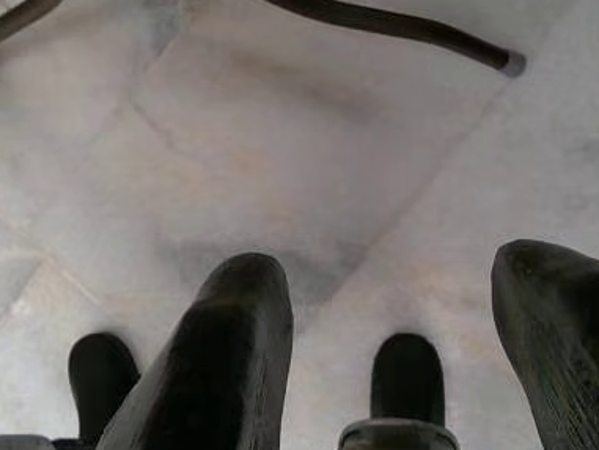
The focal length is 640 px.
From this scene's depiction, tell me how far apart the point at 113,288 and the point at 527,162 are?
45.7 centimetres

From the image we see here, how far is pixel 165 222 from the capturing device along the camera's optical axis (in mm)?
695

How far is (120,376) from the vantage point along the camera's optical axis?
2.153 ft

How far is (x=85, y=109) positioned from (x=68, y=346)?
26.3 cm

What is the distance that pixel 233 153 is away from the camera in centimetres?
69.1

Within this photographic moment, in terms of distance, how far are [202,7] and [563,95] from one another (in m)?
0.41

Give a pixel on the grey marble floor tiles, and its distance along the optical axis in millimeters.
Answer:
[456,114], 659 millimeters

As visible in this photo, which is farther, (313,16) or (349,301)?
(349,301)

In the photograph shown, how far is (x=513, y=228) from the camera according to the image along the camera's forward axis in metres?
0.64

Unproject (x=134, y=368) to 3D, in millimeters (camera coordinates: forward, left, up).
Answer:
(674, 171, -150)

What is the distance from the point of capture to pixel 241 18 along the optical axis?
70.5cm

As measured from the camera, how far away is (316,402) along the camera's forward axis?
651 mm

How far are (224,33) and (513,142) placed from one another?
33.7 centimetres

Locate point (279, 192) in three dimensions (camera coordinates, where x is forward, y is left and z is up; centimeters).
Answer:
(67.9, 2.2, 3.4)

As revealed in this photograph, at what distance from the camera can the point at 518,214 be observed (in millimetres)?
640

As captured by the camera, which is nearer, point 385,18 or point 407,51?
point 385,18

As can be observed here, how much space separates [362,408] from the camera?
0.64 meters
